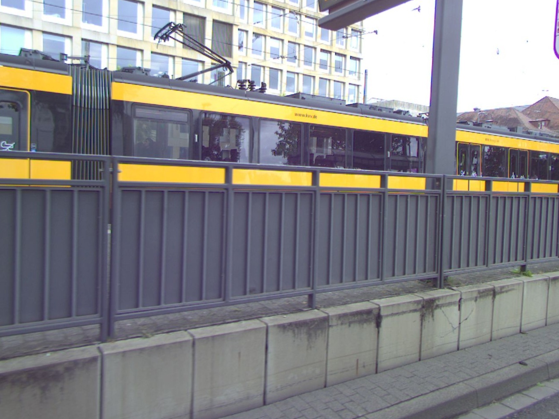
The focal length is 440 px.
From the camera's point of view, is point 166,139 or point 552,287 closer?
point 552,287

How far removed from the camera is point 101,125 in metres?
9.66

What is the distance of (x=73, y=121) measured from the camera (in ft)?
30.6

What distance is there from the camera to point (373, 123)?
14461 millimetres

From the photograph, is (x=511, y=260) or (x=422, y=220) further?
(x=511, y=260)

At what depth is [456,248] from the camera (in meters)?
4.09

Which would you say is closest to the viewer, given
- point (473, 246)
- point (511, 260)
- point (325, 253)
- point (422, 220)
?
point (325, 253)

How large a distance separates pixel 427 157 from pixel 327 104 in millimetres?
9933

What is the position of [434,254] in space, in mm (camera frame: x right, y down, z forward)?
(1347, 379, 3937)

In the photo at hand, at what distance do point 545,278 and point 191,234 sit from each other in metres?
3.97

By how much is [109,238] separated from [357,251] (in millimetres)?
1886

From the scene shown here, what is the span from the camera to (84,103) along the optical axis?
9432 millimetres

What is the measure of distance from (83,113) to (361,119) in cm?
854

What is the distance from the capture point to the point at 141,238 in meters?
2.39

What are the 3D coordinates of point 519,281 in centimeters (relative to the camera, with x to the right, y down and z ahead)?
(232, 67, 444)

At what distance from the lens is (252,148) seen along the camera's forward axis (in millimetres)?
11799

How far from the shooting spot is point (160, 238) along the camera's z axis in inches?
96.6

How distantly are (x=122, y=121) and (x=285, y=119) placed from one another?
4.65 meters

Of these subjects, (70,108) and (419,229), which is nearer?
(419,229)

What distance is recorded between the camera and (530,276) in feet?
15.1

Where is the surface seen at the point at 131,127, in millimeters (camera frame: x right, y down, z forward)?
(-3470, -1835, 9935)

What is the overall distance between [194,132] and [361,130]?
19.2 feet

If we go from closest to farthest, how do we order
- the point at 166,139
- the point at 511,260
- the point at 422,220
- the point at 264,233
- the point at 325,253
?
the point at 264,233
the point at 325,253
the point at 422,220
the point at 511,260
the point at 166,139
